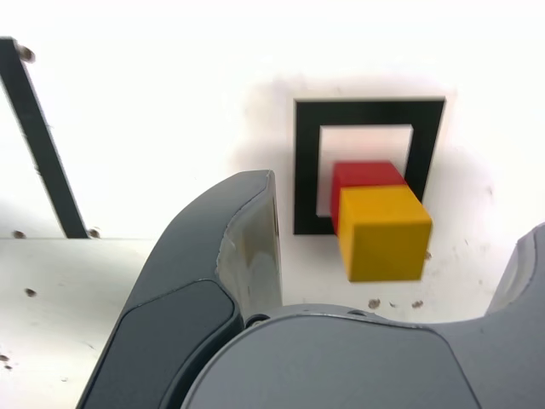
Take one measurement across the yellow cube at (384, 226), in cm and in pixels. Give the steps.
True size ~ 5.4 cm
Edge pixels: (383, 186), (386, 280)
Size in the image = sqrt((386 - 383)**2 + (280 - 186)**2) = 94 px
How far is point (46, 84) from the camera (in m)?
0.21
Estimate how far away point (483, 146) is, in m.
0.23
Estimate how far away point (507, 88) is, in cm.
20.9
